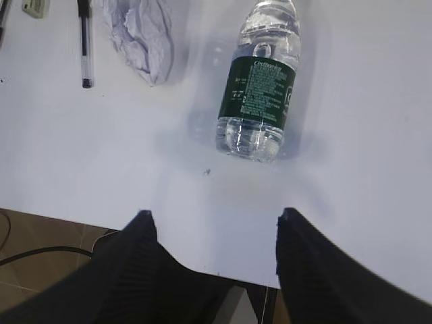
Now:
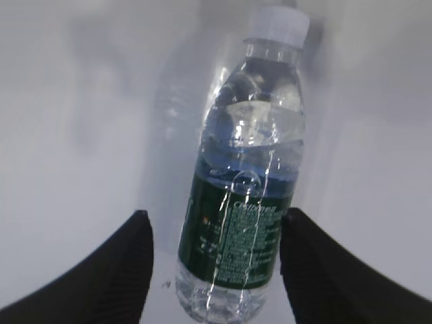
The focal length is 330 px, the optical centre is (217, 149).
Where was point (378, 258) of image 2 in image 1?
[367, 144]
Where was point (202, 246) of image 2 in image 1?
[234, 95]
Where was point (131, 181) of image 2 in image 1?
[187, 97]
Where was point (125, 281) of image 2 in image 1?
on the gripper
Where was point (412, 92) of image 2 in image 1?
[372, 25]
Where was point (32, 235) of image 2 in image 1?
[115, 139]
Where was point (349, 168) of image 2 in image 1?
[337, 77]
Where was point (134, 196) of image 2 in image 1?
[189, 107]
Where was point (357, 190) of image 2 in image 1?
[344, 93]
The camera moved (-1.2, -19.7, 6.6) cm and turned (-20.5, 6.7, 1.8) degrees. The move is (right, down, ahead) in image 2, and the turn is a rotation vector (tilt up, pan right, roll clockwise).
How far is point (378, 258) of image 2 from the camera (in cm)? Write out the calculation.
Match in image 1: (367, 144)
Lens distortion: small
With the camera's turn undone = (367, 144) rotated by (20.5, -6.7, -1.8) degrees = (329, 19)
Shift in y = 19 − 258 = -239 px
Pixels from centre = 19 − 149 = -130 px
Depth = (focal length × move down − pixels from centre × move ahead) / shift = (330 × (-19.7) − (-130) × 6.6) / (-239) = (-6501 − (-858)) / (-239) = -5643 / (-239) = 23.6 cm
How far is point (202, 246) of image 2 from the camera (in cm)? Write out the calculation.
Match in image 1: (234, 95)
Lens distortion: small
With the camera's turn undone = (234, 95) rotated by (20.5, -6.7, -1.8) degrees = (191, -40)
Shift in y = -40 − 246 = -286 px
Pixels from centre = -40 − 149 = -189 px
Depth = (focal length × move down − pixels from centre × move ahead) / shift = (330 × (-19.7) − (-189) × 6.6) / (-286) = (-6501 − (-1247.4)) / (-286) = -5253.6 / (-286) = 18.4 cm
